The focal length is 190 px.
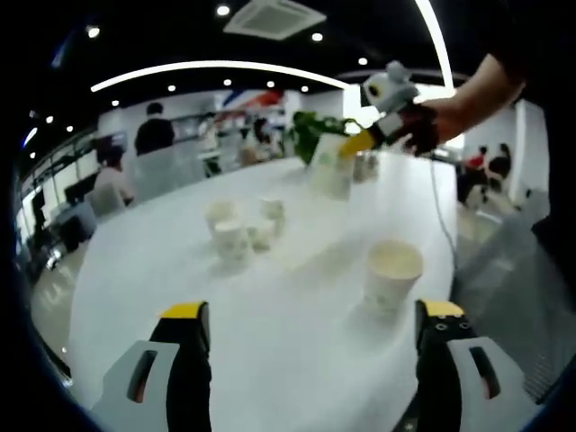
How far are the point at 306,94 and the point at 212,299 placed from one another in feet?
21.801

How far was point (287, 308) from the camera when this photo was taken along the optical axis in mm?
254

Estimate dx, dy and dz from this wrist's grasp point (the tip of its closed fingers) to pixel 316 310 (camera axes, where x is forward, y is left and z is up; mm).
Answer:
(124, -14, -74)

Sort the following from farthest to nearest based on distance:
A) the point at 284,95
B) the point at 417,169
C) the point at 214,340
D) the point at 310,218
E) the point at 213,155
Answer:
the point at 284,95, the point at 213,155, the point at 417,169, the point at 310,218, the point at 214,340

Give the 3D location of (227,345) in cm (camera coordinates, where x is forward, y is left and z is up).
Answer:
(19.4, 10.4, -15.9)

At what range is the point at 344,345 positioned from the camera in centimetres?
19.7

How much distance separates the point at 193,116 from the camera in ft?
11.771

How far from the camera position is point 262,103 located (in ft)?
15.499

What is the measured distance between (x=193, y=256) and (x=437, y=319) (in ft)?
1.413

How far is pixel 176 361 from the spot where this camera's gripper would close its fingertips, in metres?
0.092

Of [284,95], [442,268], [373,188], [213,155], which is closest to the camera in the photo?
[442,268]

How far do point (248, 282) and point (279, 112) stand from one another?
598.9 cm

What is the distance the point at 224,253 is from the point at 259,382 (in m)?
0.219

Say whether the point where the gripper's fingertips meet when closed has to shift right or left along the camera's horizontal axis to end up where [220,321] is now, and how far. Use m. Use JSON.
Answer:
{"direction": "left", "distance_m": 0.121}

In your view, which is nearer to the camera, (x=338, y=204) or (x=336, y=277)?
(x=336, y=277)

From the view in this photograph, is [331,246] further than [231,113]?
No

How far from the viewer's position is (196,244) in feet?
1.327

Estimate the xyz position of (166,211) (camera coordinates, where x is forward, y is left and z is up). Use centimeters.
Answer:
(60.4, 55.4, 3.8)

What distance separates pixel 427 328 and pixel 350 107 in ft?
19.443

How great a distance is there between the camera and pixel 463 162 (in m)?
2.230

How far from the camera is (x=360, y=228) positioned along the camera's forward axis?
0.447 meters

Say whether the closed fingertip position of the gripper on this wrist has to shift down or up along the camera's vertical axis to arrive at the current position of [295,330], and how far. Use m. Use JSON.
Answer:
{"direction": "down", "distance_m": 0.091}

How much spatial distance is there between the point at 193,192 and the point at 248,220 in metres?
0.639

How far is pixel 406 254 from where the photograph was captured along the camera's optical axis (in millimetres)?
215

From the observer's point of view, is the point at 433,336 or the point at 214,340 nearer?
the point at 433,336

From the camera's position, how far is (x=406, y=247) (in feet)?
0.727

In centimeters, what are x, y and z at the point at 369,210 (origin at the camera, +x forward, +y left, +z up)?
(53.6, -17.8, 3.3)
